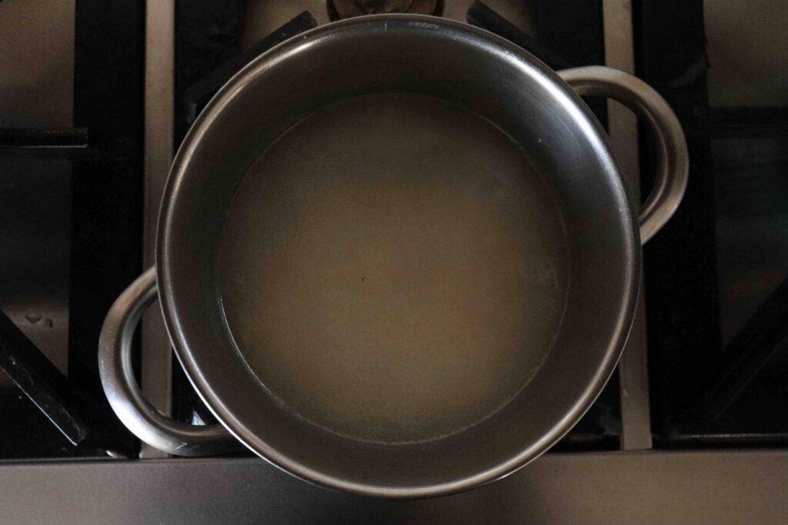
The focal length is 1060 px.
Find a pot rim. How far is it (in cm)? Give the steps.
Pixel: (215, 400)
Endpoints: (207, 104), (569, 427)
Apparent span = √((569 − 207)² + (427 − 104)²) = 485 px
True span ≈ 23.6 cm
Distance from the camera = focal length × true span / apparent span = 1060 × 23.6 / 485 = 51.6 cm
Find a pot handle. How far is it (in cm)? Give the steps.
Pixel: (130, 389)
Endpoints: (112, 304), (184, 455)
Apparent span = √((184 − 112)² + (455 − 304)²) = 167 px
True span ≈ 8.1 cm
Distance from the camera = focal length × true span / apparent span = 1060 × 8.1 / 167 = 51.4 cm
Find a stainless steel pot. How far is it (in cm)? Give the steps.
Pixel: (457, 82)
Endpoints: (106, 385), (674, 117)
Apparent span = √((674 − 106)² + (385 − 117)²) = 628 px
True span ≈ 32.1 cm
Distance from the camera = focal length × true span / apparent span = 1060 × 32.1 / 628 = 54.2 cm
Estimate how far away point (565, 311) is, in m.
0.59
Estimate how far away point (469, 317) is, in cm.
59.4
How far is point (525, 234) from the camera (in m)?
0.60
